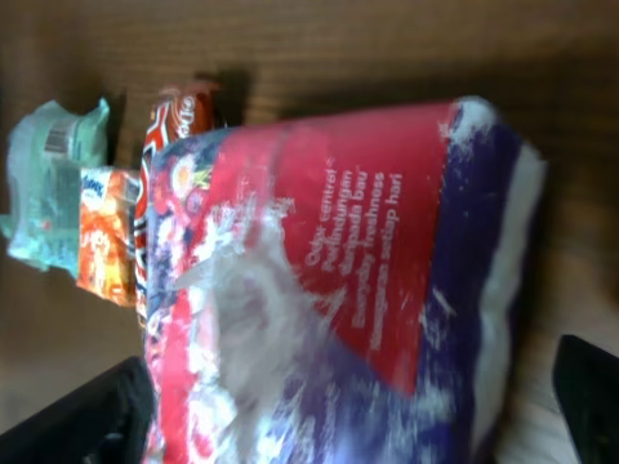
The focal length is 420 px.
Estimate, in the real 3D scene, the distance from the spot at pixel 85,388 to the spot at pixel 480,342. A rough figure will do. 3 inches
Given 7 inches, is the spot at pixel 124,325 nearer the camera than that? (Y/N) N
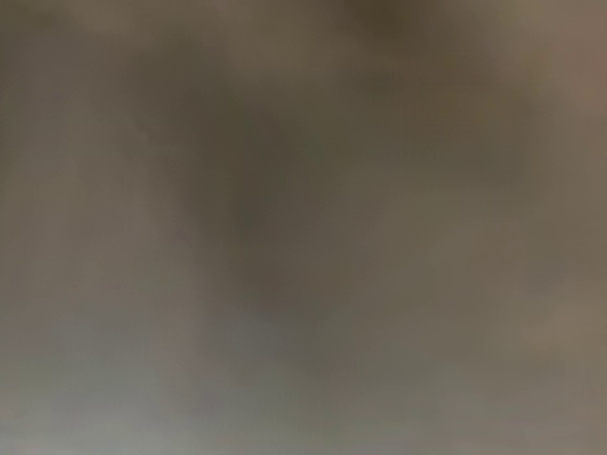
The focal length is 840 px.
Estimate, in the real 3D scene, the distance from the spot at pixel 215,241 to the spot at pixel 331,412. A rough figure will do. 3 inches
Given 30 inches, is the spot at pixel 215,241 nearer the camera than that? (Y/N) Y
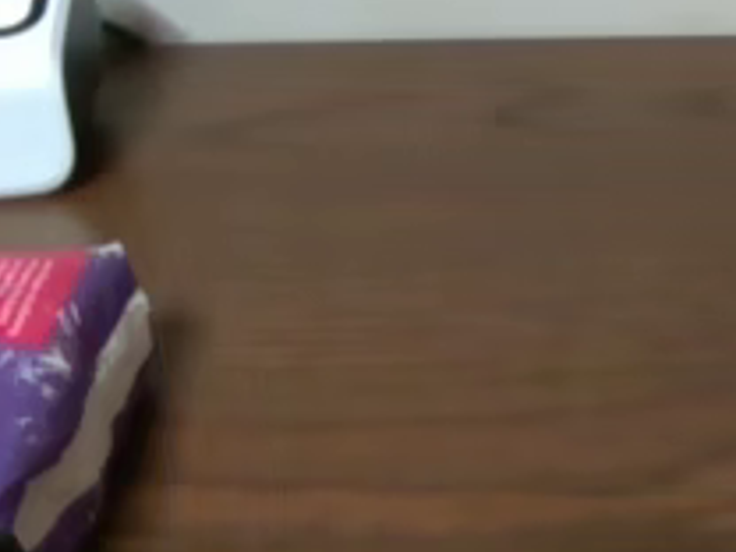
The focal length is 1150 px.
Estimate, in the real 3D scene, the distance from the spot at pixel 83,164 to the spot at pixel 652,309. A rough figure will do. 10 inches
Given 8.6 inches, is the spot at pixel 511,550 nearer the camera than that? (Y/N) N
